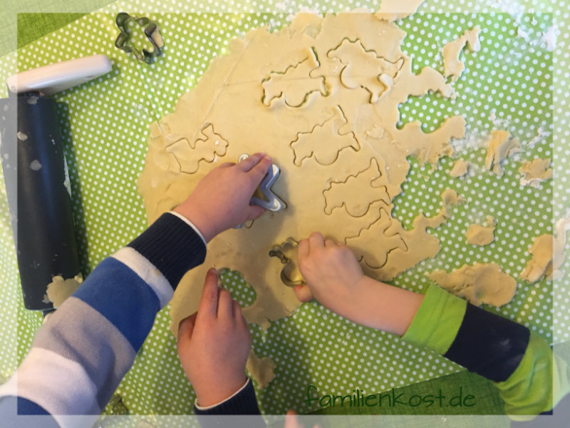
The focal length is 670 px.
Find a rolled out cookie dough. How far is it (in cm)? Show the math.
Position in the image: (300, 153)
Edge pixels: (172, 301), (428, 67)
Apparent size = √((428 - 172)² + (301 - 67)²) = 347 px
Actual size ≈ 37.2 cm
Distance from the camera = focal length × actual size / apparent size = 670 × 37.2 / 347 = 71.8 cm
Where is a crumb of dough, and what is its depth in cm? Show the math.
Position in the image: (478, 283)
Edge pixels: (427, 275), (516, 289)
Apparent size = √((516 - 427)² + (289 - 275)²) = 90 px
Actual size ≈ 9.6 cm
Distance from the camera = focal length × actual size / apparent size = 670 × 9.6 / 90 = 71.5 cm
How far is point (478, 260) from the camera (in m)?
0.715
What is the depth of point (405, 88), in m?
0.699
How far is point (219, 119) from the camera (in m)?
0.725
